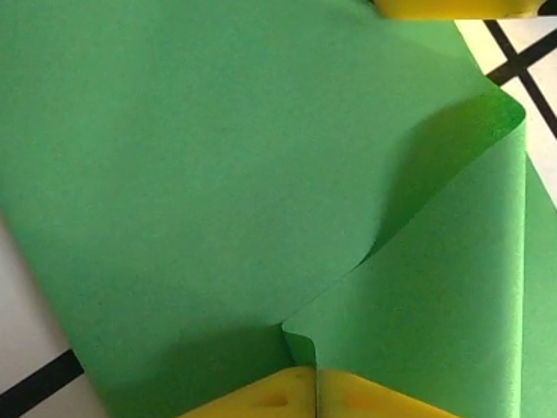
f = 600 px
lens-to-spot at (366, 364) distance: 10.0 cm
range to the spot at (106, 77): 9.7 cm
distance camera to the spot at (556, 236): 12.6 cm
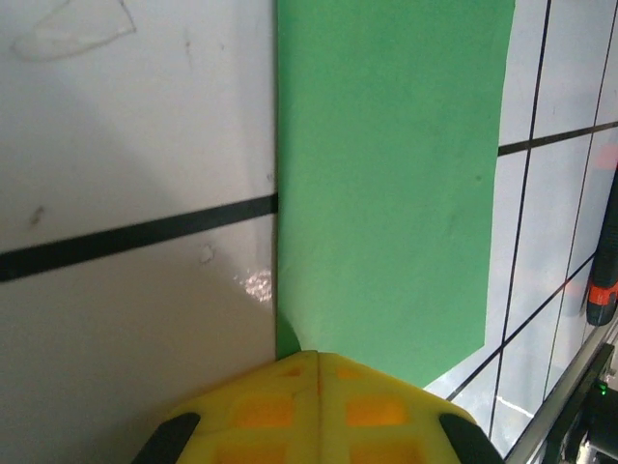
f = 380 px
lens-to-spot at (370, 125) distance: 9.1 cm
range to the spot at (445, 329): 14.2 cm
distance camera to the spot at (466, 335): 15.7 cm
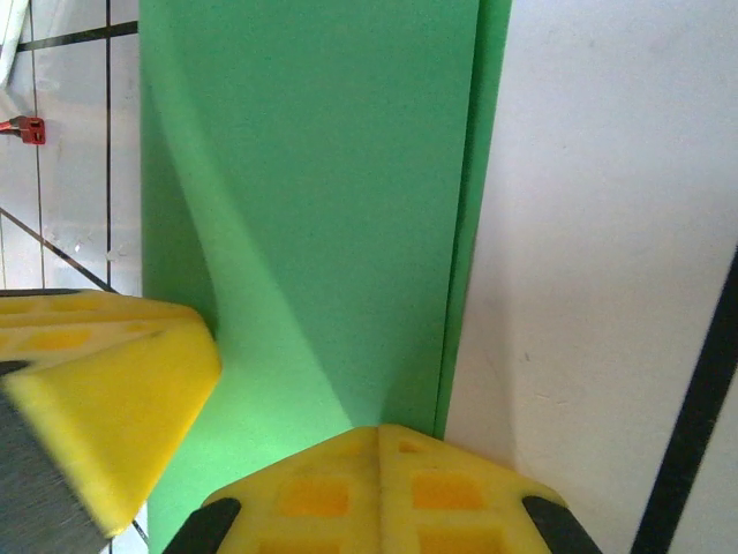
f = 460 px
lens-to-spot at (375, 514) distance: 6.0 cm
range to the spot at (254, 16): 9.9 cm
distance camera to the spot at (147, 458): 8.6 cm
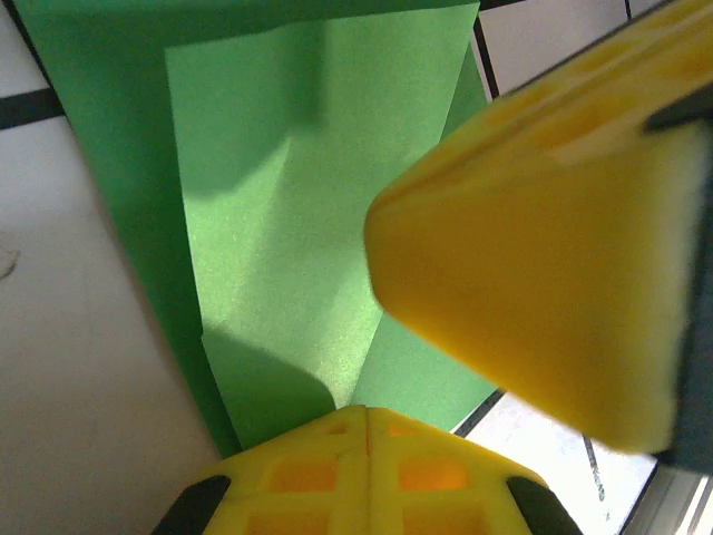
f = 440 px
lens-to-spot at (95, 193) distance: 6.6 cm
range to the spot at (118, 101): 6.7 cm
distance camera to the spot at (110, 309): 6.7 cm
